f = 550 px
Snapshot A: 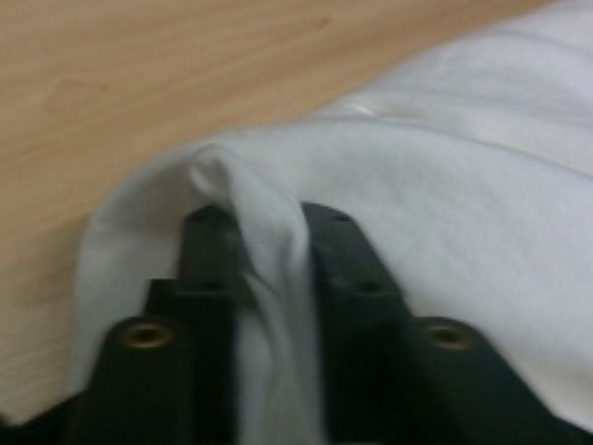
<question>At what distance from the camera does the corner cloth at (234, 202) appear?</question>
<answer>0.097 m</answer>
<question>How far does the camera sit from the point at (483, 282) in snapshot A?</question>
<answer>0.135 m</answer>
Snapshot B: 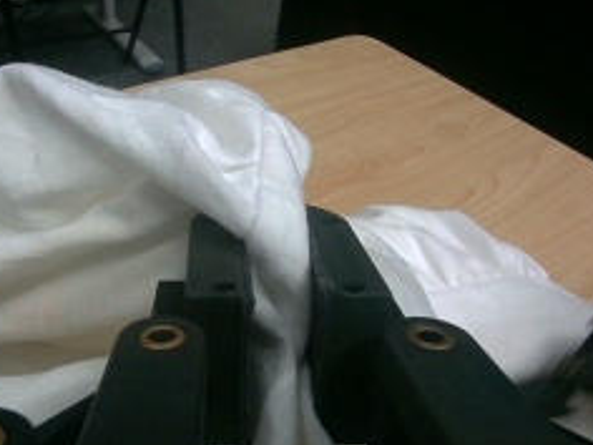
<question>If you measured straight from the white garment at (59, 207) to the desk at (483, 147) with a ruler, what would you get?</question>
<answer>0.447 m</answer>
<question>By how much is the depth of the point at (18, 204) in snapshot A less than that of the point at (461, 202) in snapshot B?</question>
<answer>0.298 m</answer>
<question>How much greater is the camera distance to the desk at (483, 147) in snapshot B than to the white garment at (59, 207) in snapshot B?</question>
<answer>0.388 m</answer>
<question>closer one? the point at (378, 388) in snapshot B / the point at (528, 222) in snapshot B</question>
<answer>the point at (378, 388) in snapshot B</answer>
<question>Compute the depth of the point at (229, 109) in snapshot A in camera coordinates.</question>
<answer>0.177 m</answer>
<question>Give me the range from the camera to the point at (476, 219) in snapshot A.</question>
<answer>0.142 m</answer>
